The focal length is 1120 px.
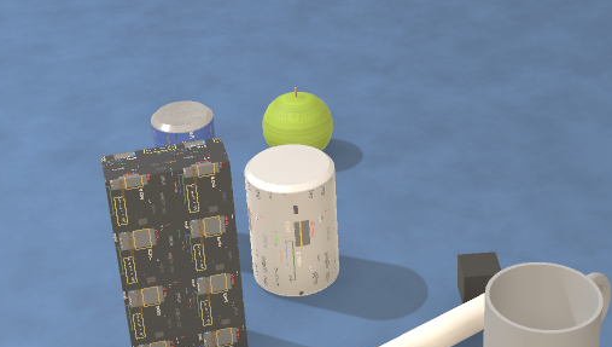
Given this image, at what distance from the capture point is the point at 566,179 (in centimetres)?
107.9

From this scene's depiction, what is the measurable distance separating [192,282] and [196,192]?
3.02 inches

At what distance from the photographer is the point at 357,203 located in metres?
1.061

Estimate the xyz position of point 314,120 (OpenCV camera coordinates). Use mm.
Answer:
(8, -52, 1100)

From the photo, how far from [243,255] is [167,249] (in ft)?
0.628

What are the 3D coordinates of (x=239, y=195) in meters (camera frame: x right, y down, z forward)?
(-0.065, 0.021, 1.085)

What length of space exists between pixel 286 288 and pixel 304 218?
7.0 cm

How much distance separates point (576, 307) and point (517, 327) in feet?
0.273

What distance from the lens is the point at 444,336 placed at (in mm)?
857

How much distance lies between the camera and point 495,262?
0.915m

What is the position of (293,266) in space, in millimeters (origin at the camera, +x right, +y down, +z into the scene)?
(-10, 76, 921)

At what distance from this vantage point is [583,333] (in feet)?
2.502

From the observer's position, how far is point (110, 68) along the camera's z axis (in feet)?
4.431

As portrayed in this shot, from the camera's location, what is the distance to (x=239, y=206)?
3.505ft

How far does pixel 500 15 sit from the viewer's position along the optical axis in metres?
1.428

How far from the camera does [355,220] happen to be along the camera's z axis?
3.400 feet
